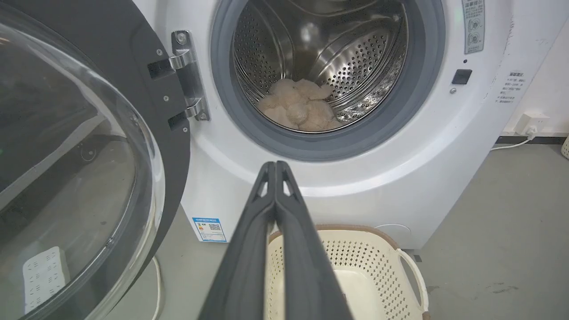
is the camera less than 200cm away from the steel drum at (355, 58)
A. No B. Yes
B. Yes
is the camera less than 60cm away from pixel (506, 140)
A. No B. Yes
A. No
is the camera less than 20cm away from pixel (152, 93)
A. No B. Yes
A. No
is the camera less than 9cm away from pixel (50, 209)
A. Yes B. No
B. No
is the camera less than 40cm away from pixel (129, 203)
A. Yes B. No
A. Yes
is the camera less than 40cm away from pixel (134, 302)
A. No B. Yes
A. No
